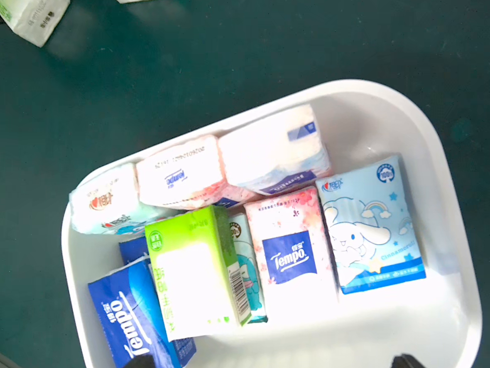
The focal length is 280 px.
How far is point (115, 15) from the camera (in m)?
0.262
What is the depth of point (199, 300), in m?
0.176
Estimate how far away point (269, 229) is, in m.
0.194
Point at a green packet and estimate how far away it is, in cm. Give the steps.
Location: (201, 290)
Endpoints: (156, 283), (238, 263)
Size in pixels = √((238 - 156)² + (283 - 263)²) = 84 px
Physical size ≈ 5.5 cm
Distance from the camera = focal length × physical size / size in pixels = 280 × 5.5 / 84 = 18.3 cm
